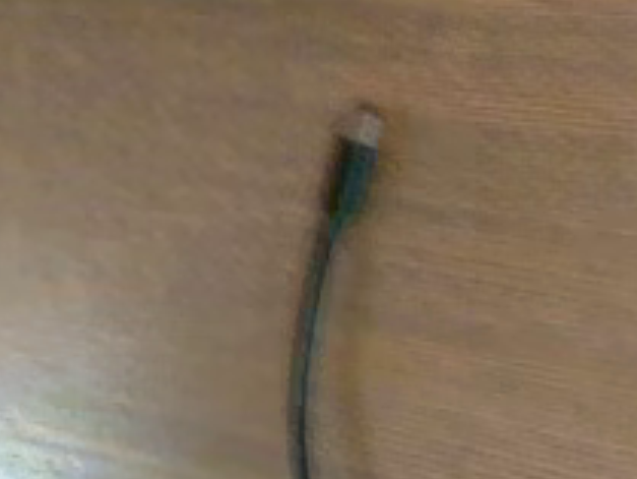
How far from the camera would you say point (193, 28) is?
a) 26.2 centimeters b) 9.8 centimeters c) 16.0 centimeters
a

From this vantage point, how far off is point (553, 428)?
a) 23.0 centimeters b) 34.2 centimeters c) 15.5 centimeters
a

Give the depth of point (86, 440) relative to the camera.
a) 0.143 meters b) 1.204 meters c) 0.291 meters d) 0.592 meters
c

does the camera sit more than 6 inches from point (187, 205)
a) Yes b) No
a

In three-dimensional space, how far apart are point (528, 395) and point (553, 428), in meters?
0.009 meters

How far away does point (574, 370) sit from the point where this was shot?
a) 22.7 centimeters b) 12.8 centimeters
a

